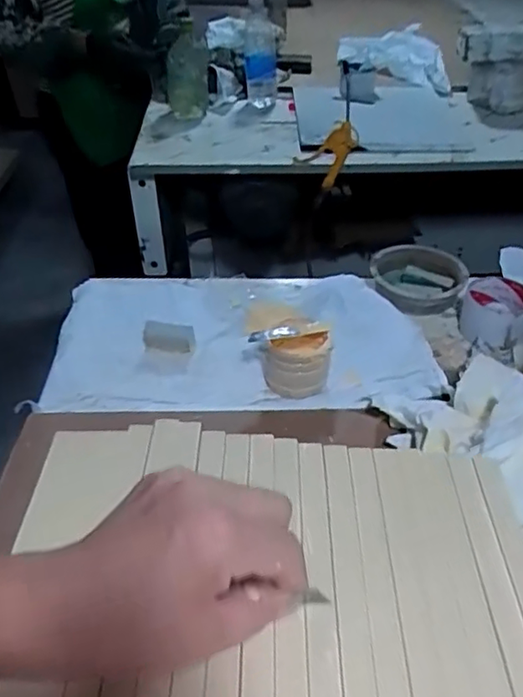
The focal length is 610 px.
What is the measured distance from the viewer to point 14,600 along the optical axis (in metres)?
0.249

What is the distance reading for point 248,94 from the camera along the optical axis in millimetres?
1404

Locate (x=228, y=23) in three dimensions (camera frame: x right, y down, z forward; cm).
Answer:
(-8.0, -79.8, 151.7)

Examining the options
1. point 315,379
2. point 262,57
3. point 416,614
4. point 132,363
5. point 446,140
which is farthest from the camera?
point 262,57

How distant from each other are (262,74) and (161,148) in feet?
1.122

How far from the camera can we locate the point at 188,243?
5.319ft

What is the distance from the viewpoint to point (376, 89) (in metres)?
1.439

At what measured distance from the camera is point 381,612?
0.992ft

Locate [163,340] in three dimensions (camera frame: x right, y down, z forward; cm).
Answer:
(-11.7, -0.9, 73.9)

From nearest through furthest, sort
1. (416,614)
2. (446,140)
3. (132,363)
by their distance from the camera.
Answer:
(416,614), (132,363), (446,140)

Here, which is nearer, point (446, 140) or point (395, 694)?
point (395, 694)

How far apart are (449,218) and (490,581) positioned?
1453 millimetres

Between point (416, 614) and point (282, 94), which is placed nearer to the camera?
point (416, 614)

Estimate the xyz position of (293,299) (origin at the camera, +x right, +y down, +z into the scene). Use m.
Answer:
(0.043, -0.065, 0.826)

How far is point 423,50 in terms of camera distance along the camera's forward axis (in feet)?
5.263

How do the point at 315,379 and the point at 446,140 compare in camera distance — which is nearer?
the point at 315,379

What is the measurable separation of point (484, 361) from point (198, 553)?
474 millimetres

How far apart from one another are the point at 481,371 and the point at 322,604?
393 millimetres

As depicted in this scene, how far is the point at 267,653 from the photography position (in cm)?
28.5

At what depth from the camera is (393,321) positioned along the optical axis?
752mm

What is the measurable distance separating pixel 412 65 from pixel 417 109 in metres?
0.238

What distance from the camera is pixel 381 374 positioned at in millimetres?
704

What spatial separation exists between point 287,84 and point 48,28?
0.540 meters
